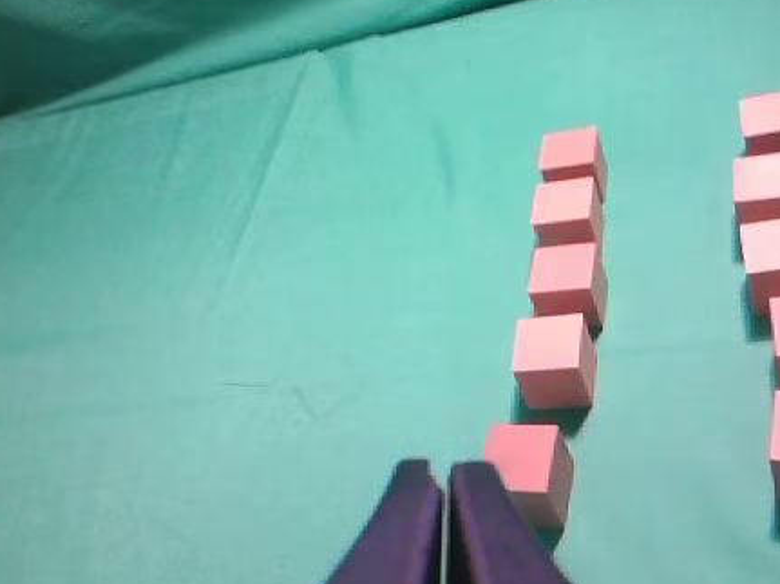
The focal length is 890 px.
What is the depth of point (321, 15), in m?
0.750
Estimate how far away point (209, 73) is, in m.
0.790
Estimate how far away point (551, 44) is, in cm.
61.9
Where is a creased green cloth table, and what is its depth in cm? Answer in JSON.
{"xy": [134, 402], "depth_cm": 49.5}
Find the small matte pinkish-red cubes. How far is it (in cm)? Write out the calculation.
Pixel: (560, 360)
Edge pixels: (554, 317), (554, 409)
Apparent span = 409 − 317 = 92 px
Physical span ≈ 4.1 cm
Distance = focal length × physical span / apparent span = 890 × 4.1 / 92 = 39.7 cm
